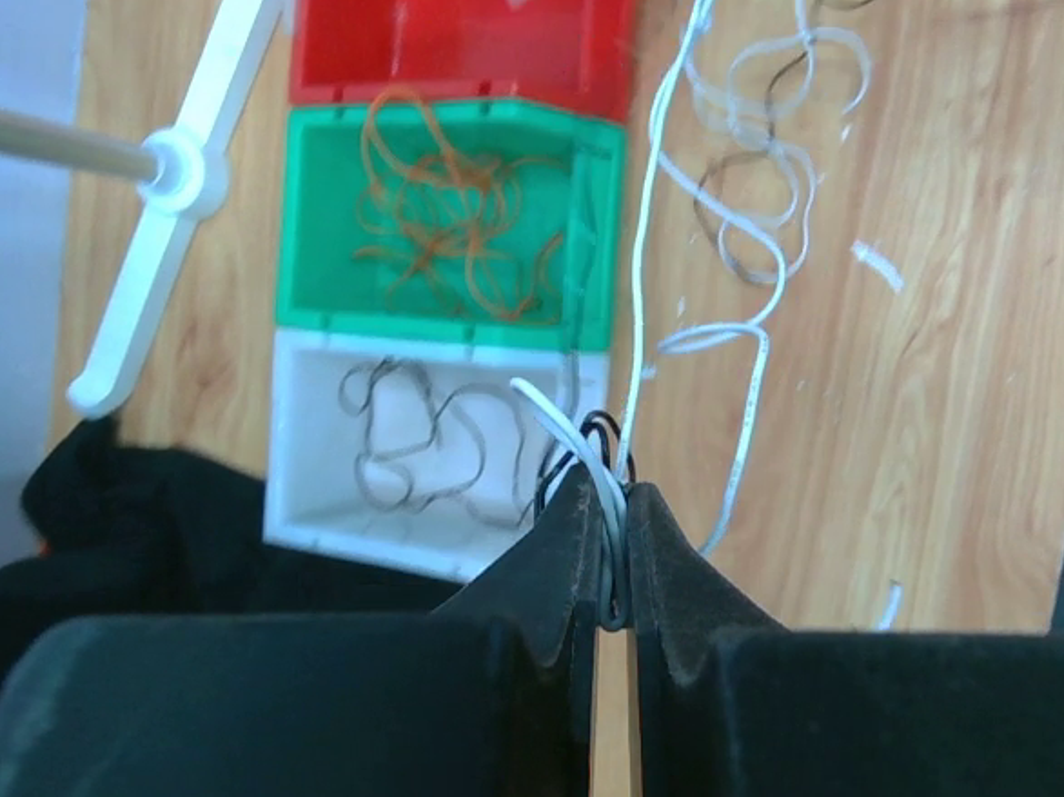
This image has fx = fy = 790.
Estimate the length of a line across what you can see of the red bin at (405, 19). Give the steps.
Actual size ~ 18.3 cm
Edges: (298, 21), (632, 34)
Size in pixels = sqrt((632 - 298)**2 + (34 - 21)**2) = 334 px
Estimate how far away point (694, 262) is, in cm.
43.8
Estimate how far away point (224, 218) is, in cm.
54.4
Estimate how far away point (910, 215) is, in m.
0.40
